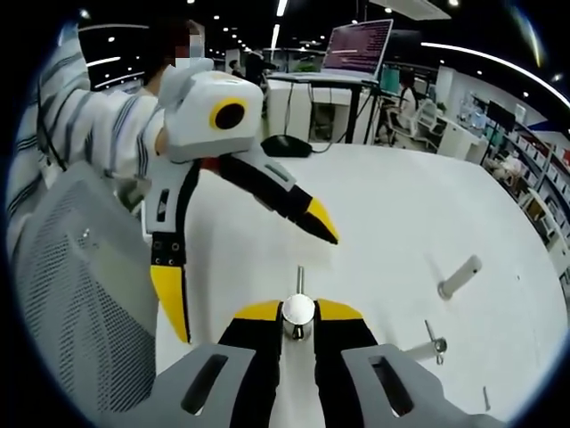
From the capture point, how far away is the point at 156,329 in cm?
12.5

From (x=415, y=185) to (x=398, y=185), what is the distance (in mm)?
49

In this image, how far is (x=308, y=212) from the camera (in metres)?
0.167

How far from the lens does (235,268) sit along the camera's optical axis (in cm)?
18.7

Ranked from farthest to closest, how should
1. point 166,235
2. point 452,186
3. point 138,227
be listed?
point 452,186 > point 138,227 > point 166,235

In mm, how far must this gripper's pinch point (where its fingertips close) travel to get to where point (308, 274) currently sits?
64

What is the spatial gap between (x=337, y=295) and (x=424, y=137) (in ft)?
12.878

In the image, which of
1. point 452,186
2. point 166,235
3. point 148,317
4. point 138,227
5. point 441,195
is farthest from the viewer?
point 452,186

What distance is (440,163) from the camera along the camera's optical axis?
45.4 cm

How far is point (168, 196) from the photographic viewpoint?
109 millimetres

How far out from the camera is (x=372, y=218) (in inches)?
9.96

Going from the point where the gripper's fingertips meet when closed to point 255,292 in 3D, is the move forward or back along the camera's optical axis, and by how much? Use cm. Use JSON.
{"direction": "forward", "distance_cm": 4.4}

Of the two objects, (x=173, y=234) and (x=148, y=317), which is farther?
(x=148, y=317)

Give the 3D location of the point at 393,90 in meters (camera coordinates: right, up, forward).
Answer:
(0.895, 1.156, 1.251)

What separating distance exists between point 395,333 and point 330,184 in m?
0.242

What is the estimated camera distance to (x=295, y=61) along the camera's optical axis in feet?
11.946

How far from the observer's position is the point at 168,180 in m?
0.108

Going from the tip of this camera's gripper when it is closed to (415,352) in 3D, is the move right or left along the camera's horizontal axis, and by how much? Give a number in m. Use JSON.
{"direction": "right", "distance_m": 0.089}

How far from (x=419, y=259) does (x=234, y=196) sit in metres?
0.275

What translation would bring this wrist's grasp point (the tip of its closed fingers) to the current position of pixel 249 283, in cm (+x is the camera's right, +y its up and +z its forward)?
(-4.8, -0.3, 5.1)

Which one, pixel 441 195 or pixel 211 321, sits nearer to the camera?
pixel 211 321

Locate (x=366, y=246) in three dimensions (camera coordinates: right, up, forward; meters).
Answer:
(0.088, -0.034, 0.217)

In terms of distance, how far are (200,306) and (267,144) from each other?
12.82 inches

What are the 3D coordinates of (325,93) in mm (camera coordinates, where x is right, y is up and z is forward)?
(308, 1236, 1561)

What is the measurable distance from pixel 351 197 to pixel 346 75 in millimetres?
510

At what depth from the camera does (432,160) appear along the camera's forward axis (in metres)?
0.456
